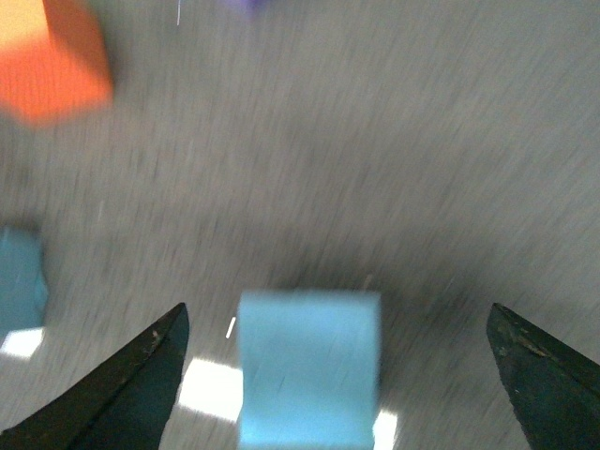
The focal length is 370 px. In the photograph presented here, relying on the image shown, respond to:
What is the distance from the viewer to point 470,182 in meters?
0.217

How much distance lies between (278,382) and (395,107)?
17.3cm

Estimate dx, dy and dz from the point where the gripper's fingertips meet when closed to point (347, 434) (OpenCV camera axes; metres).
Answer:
(0.009, 0.053, 0.036)

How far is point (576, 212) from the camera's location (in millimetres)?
209

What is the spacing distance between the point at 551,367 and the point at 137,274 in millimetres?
206

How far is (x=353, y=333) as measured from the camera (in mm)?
142

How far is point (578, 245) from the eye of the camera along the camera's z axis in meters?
0.206

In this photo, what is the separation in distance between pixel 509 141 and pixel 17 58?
27.6cm

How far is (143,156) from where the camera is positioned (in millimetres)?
234

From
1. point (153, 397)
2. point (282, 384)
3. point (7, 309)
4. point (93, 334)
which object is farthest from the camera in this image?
point (93, 334)

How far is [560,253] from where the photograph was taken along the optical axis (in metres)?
0.206

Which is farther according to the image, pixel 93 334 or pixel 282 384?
pixel 93 334

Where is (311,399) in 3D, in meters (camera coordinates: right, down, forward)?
(0.004, 0.064, 0.139)

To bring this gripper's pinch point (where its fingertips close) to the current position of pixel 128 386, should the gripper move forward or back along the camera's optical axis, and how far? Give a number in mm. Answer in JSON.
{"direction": "back", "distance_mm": 30}

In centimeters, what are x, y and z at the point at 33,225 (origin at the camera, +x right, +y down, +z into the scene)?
(-16.7, -0.3, 23.0)

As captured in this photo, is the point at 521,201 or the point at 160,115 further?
the point at 160,115

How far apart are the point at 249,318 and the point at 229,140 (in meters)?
0.127

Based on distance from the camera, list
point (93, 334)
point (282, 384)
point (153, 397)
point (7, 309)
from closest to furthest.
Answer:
point (153, 397) → point (282, 384) → point (7, 309) → point (93, 334)

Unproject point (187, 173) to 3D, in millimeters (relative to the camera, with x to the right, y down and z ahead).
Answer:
(-70, -34, 230)

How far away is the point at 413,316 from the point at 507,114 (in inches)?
5.26

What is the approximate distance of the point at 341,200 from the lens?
0.722 ft

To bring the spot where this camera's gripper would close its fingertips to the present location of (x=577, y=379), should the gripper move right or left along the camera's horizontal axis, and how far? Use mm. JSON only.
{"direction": "right", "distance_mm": 46}

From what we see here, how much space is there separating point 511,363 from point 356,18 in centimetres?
22.9

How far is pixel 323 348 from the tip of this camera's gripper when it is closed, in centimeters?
4.8

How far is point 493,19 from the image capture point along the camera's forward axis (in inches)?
9.24

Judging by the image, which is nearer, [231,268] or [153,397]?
[153,397]

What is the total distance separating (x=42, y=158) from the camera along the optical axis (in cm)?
23.9
